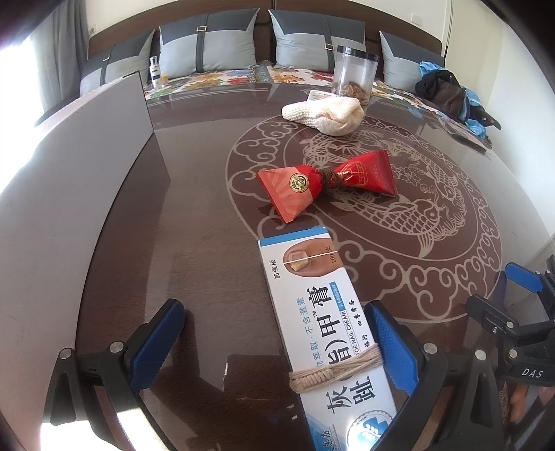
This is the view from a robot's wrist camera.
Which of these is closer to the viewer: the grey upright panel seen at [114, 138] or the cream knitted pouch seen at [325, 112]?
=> grey upright panel
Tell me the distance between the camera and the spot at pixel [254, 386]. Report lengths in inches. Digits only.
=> 3.6
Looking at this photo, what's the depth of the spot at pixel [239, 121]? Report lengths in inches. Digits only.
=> 10.0
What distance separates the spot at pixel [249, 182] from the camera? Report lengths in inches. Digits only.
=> 7.0
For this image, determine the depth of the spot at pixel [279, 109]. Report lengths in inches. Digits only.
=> 11.2
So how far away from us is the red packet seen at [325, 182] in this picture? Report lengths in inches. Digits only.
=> 6.1
